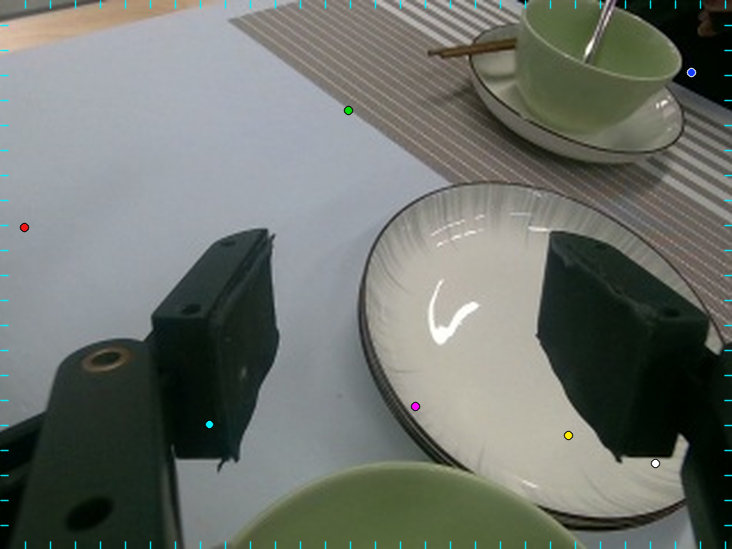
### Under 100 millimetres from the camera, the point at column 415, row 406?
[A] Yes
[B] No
[B] No

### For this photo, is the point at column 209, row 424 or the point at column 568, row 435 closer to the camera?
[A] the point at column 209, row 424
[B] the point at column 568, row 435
[A] the point at column 209, row 424

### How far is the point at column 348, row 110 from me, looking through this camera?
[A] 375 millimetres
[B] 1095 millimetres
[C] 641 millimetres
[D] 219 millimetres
[A] 375 millimetres

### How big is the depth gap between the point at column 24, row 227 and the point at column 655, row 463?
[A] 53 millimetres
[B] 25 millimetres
[A] 53 millimetres

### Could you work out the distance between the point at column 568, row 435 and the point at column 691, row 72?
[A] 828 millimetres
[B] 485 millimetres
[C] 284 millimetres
[B] 485 millimetres

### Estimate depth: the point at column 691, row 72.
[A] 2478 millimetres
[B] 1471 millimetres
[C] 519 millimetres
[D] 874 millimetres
[C] 519 millimetres

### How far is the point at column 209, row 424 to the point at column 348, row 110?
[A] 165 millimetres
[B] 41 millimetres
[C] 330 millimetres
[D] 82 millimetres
[C] 330 millimetres

